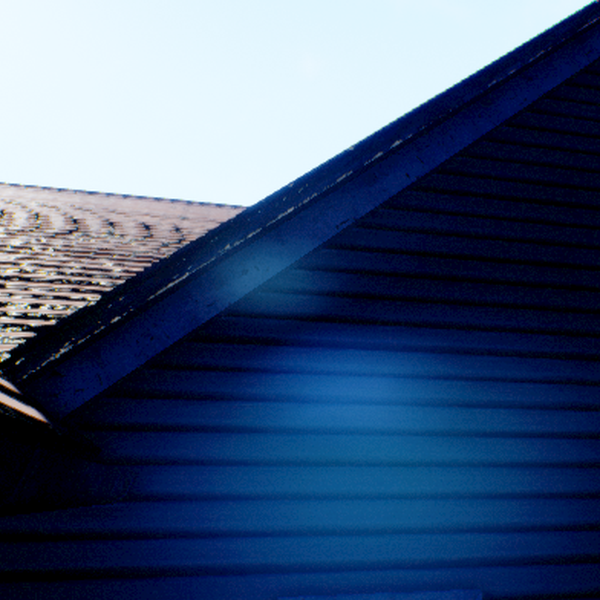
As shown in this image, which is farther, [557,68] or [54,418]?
[557,68]

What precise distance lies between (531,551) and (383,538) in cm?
83

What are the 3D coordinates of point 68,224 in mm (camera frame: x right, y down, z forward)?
(-2721, -877, 5828)

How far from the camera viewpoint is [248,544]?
2.33 metres

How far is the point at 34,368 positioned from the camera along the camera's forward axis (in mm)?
2002

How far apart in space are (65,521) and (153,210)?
5912 mm

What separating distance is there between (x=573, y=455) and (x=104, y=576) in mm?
2581

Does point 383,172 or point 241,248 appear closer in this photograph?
point 241,248

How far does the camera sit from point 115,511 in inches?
89.9

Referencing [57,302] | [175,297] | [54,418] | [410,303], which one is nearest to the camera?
[54,418]

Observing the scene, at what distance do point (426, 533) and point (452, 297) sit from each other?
4.53 feet

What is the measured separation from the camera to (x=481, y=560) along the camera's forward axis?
2.49 m

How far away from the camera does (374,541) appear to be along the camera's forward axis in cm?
243

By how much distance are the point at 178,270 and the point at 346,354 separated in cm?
107

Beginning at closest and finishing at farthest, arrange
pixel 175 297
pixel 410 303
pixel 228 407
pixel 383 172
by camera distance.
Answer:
pixel 175 297
pixel 228 407
pixel 383 172
pixel 410 303

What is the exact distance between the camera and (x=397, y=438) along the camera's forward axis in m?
2.65

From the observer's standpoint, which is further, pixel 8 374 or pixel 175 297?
pixel 175 297

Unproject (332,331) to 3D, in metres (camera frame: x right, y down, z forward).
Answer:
(0.19, 0.19, 2.82)

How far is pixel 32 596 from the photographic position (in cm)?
210

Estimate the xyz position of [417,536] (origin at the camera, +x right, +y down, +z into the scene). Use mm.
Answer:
(609, 1232, 2476)

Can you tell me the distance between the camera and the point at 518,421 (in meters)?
2.81

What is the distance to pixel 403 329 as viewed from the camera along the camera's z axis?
2906 mm

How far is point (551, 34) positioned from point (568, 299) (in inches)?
69.0
